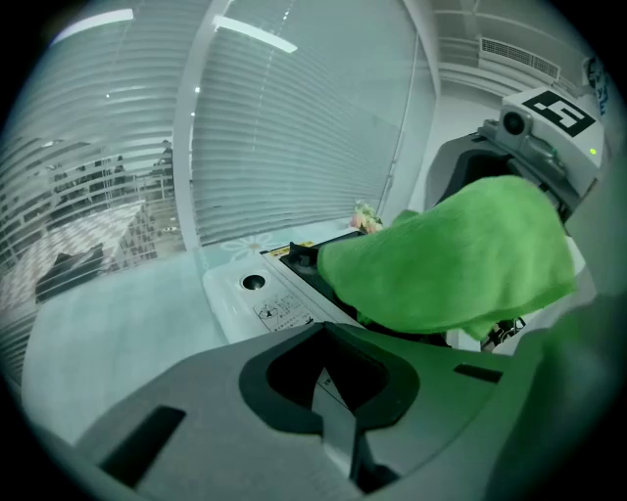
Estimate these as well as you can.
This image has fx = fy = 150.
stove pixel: (257,294)
